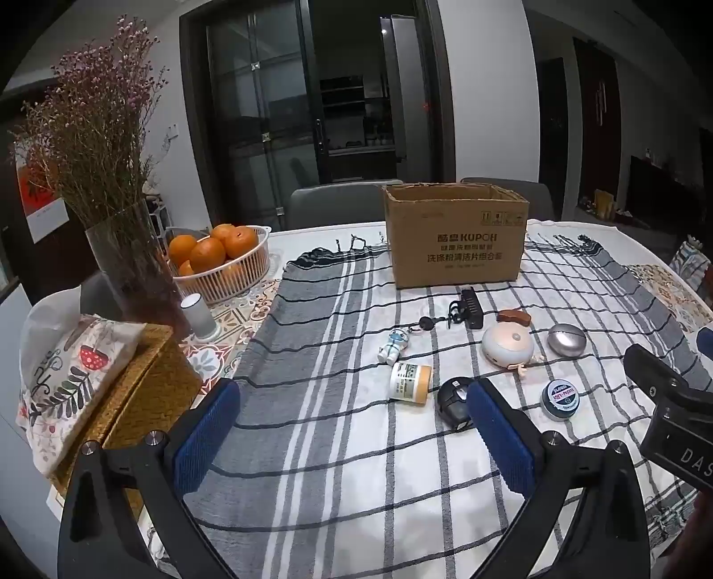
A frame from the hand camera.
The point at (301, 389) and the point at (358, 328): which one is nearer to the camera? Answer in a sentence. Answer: I'd say the point at (301, 389).
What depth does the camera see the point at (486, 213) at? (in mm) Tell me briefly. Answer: About 369 mm.
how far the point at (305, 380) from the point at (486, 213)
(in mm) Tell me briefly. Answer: roughly 353 mm
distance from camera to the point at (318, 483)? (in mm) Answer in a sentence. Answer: Its depth is about 213 mm.
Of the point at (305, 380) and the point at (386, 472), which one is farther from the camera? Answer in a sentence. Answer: The farther one is the point at (305, 380).
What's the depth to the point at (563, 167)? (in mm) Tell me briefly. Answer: Roughly 2082 mm from the viewpoint.
